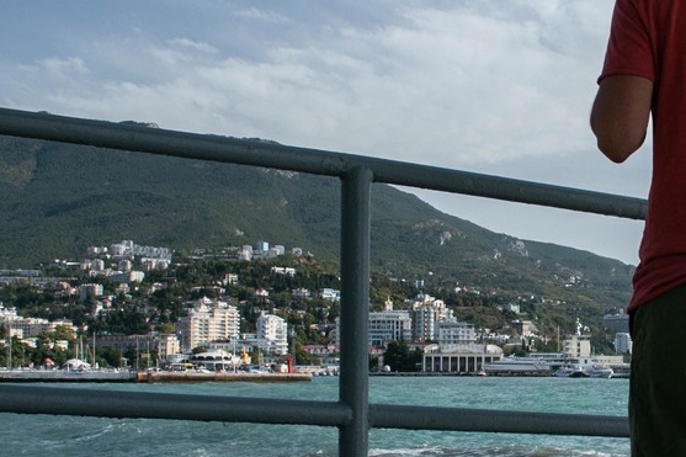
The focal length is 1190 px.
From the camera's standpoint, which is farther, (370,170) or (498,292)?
(498,292)

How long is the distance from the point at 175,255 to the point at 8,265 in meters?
0.49

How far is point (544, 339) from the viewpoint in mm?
3692

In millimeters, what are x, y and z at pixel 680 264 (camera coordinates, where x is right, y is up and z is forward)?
(601, -61, 2076)

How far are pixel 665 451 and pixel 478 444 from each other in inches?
631

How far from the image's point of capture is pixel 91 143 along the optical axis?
245 centimetres

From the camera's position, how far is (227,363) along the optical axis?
3.12 metres

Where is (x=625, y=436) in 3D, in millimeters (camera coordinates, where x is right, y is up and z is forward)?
(643, -476, 2656)

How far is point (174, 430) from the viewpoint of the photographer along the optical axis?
2256cm

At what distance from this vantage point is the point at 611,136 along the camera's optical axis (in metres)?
2.08

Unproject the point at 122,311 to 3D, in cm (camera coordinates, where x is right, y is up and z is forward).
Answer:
(-56, -22, 322)

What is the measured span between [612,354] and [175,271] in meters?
1.33

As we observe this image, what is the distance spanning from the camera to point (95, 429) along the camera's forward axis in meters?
22.5

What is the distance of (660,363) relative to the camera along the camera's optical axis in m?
2.05

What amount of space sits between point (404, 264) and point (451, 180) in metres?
0.40

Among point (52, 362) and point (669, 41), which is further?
point (52, 362)

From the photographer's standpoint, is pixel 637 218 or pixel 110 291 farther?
pixel 110 291

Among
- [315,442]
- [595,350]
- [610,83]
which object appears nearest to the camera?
[610,83]

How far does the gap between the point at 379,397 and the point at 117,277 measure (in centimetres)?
108

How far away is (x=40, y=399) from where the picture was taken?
2359mm

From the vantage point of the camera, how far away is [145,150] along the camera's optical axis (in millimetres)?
2497

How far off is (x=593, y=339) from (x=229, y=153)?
1.26 metres

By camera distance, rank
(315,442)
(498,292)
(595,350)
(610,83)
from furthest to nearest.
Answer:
(315,442), (498,292), (595,350), (610,83)
